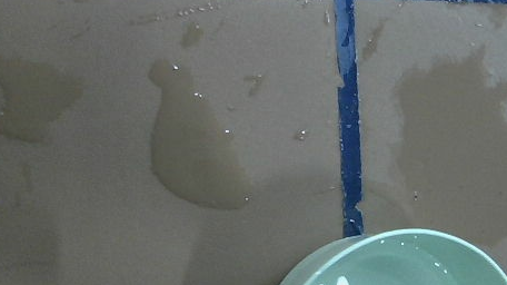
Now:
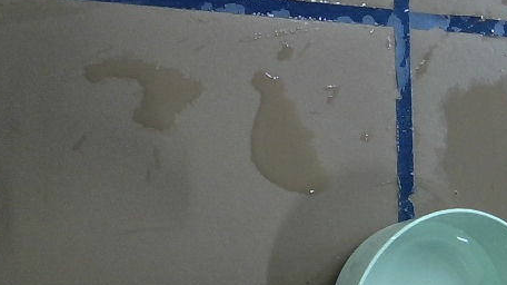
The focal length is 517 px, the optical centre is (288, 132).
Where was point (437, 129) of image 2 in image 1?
[391, 121]
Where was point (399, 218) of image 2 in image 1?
[344, 232]
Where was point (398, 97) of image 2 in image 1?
[340, 84]
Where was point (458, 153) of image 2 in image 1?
[418, 148]
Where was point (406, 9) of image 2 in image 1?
out of view
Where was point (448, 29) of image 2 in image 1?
out of view
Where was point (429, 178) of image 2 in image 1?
[382, 181]
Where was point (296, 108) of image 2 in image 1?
[208, 105]
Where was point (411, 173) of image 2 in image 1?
[359, 176]
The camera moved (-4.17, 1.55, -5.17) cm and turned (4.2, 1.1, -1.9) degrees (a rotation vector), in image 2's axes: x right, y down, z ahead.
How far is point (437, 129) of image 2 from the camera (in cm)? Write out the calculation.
In image 1: (391, 121)
Lens distortion: small
With the camera's turn undone = (391, 121) rotated by (-4.2, -1.1, 1.9) degrees = (381, 162)
Disparity in x = 381 - 437 = -56 px
Pixels from centre = 381 - 288 = 93 px
Depth = (focal length · move right - pixels from centre · move ahead) / disparity = (517 · (-4.17) - 93 · (-5.17)) / (-56) = (-2155.89 - (-480.81)) / (-56) = -1675.08 / (-56) = 29.9 cm
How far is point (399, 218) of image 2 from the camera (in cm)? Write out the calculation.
In image 1: (344, 232)
Lens distortion: small
With the camera's turn undone = (344, 232) rotated by (-4.2, -1.1, 1.9) degrees = (331, 273)
Disparity in x = 331 - 399 = -68 px
Pixels from centre = 331 - 288 = 43 px
Depth = (focal length · move right - pixels from centre · move ahead) / disparity = (517 · (-4.17) - 43 · (-5.17)) / (-68) = (-2155.89 - (-222.31)) / (-68) = -1933.58 / (-68) = 28.4 cm
